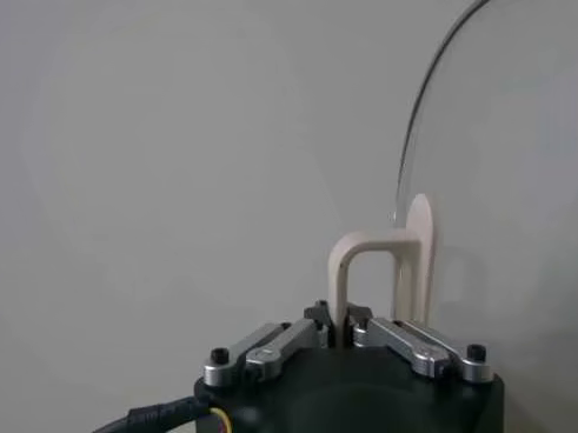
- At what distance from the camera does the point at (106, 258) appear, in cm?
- About 71.6 cm from the camera.
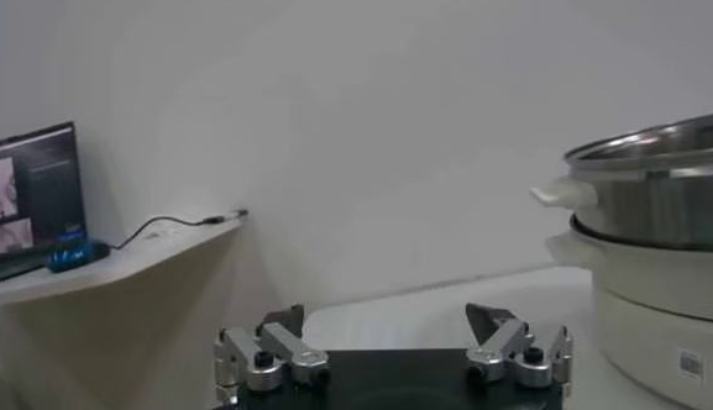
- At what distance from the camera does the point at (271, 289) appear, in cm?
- About 80.1 cm from the camera.
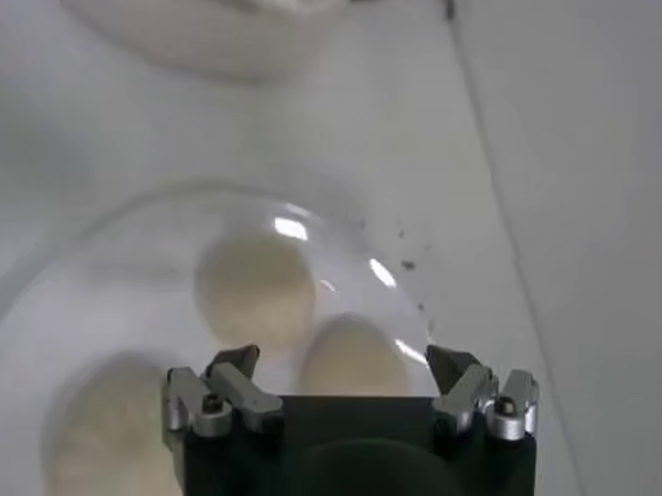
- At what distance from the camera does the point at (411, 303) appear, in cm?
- About 38.8 cm from the camera.
